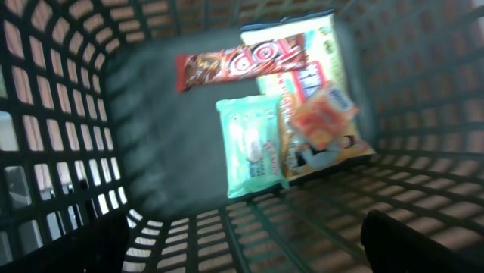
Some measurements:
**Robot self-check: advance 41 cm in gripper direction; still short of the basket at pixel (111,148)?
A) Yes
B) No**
B

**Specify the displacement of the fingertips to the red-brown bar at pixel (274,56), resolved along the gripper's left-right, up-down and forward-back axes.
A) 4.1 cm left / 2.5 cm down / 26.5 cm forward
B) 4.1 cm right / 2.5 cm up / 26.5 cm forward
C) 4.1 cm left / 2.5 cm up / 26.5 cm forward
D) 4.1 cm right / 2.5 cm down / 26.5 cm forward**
B

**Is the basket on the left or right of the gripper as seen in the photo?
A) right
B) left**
B

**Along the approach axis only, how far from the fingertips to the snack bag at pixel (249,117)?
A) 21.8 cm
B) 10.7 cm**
A

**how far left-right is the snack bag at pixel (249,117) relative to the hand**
0.8 cm right

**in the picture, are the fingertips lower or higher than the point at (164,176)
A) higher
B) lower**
B

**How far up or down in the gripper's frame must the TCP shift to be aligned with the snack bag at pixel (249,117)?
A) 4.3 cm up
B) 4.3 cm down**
B

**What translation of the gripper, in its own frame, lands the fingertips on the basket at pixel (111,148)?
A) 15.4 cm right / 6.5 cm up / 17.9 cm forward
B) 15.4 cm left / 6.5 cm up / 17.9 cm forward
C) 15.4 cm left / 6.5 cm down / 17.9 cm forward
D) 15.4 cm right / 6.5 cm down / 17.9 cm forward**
C

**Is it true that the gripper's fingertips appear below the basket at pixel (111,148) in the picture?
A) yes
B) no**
A

